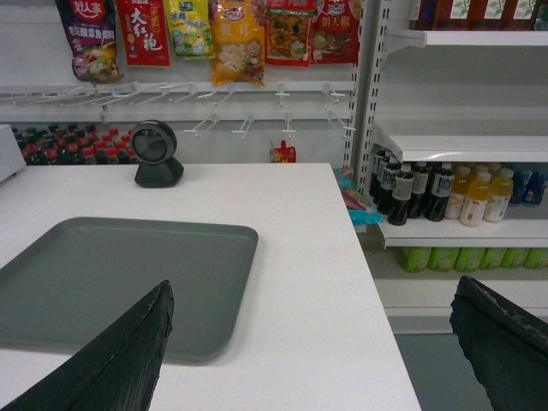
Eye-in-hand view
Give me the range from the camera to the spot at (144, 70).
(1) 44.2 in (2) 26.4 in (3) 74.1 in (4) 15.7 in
1

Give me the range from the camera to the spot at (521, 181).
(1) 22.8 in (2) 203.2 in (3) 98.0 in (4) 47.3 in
4

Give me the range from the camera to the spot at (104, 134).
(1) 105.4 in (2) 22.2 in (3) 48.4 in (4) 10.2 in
3

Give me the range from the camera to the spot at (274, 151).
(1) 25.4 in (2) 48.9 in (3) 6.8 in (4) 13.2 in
2

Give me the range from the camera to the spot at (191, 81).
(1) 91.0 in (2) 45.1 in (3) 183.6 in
2

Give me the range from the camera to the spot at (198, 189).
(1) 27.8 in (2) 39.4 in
1

